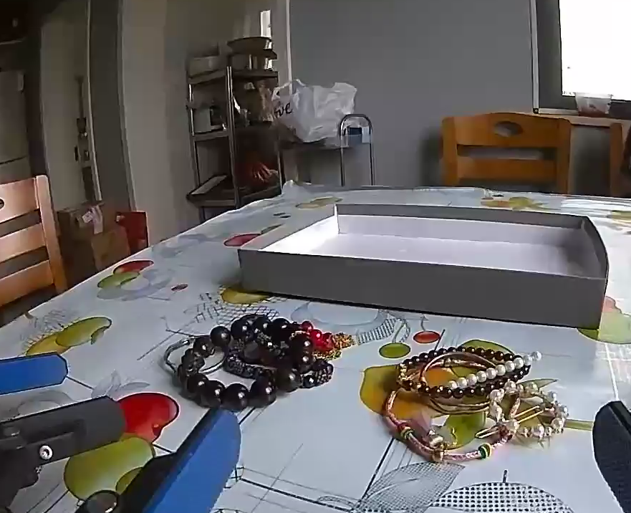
Input: Answer this for the image: the spot at pixel (616, 126) closer to the camera than the spot at pixel (489, 100)? (Y/N)
Output: Y
Input: What's the 3D distance the spot at pixel (616, 126) to the spot at pixel (314, 14)?
Output: 117.8 centimetres
Input: Has the spot at pixel (294, 471) got more than 44 centimetres of space between it and the camera? (Y/N)
Output: N
Input: If I drew a straight line from the spot at pixel (489, 100) to the spot at pixel (219, 351), how long would it be?
Output: 137.9 centimetres
